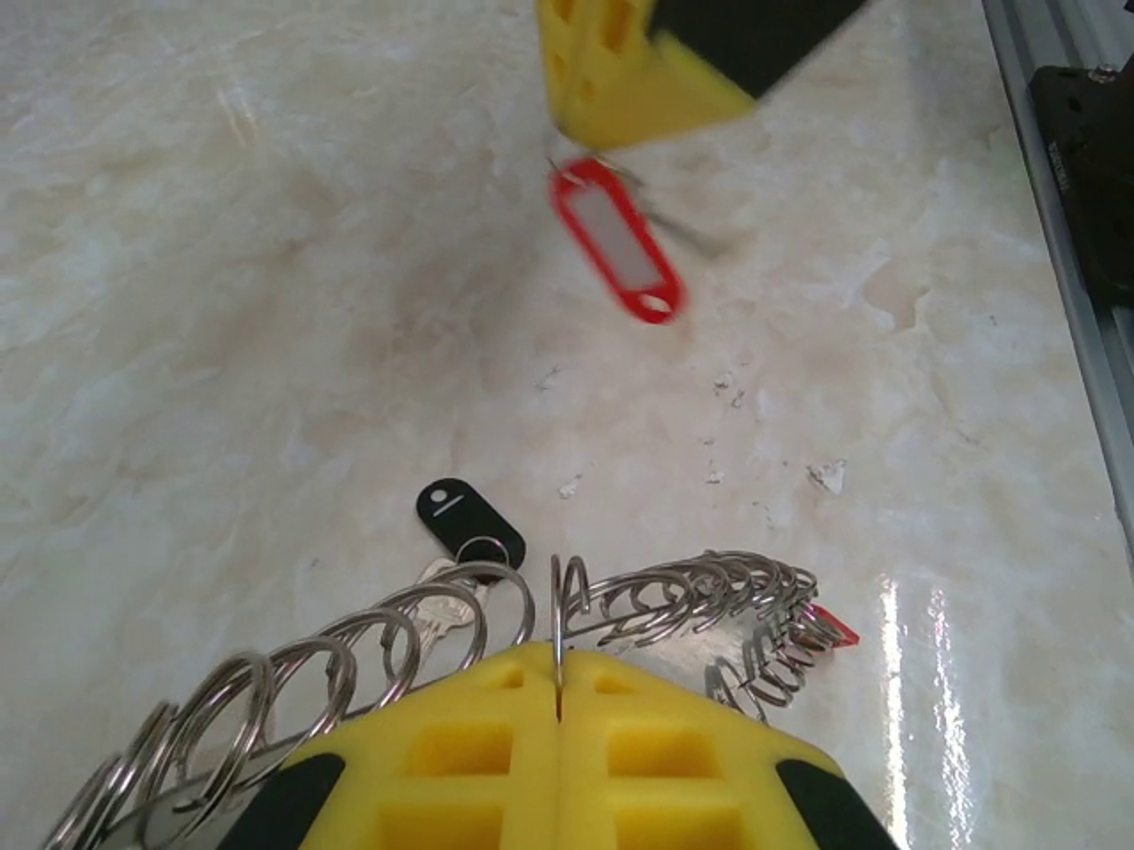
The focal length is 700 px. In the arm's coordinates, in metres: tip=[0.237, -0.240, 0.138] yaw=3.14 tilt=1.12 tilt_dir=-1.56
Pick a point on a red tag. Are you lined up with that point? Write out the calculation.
Red tag: pixel (847, 633)
Spot straight below the gripper: (566, 831)
Offset right in the picture ≈ 0.091 m
Offset up in the picture ≈ 0.056 m
Picture right, in the arm's axes = (cos(yaw), sin(yaw)) = (cos(3.14), sin(3.14)) = (-1.000, 0.002)
Picture up, in the arm's axes = (-sin(yaw), cos(yaw)) = (-0.002, -1.000)
Move = offset right · picture right + offset up · picture up = 0.091 · (-1.000, 0.002) + 0.056 · (-0.002, -1.000) = (-0.091, -0.056) m
New position = tip + move = (0.237, -0.240) + (-0.091, -0.056) = (0.146, -0.296) m
Length of the move = √((-0.091)² + (-0.056)²) = 0.107 m
Lined up (within 0.02 m)? 0.107 ≥ 0.02, so no
